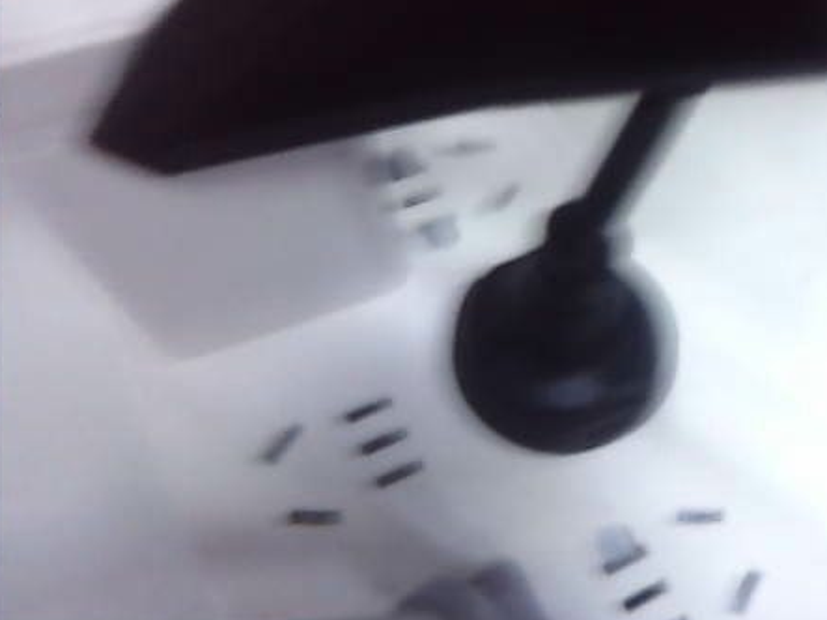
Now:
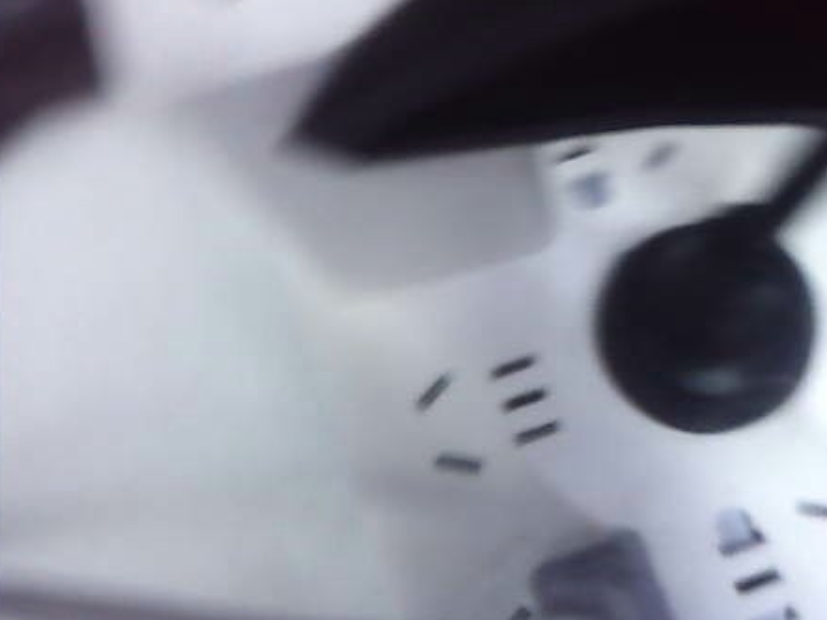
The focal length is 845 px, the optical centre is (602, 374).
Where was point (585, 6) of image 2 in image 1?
out of view
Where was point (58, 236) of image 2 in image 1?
out of view
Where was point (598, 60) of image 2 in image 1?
[381, 15]
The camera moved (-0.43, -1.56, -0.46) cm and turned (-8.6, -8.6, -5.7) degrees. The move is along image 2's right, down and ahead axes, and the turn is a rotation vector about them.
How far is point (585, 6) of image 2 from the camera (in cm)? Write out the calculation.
In image 1: out of view, so can't triangulate
Depth ≈ 6.9 cm
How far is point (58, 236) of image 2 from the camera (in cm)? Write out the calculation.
In image 1: out of view, so can't triangulate
Depth ≈ 18.0 cm
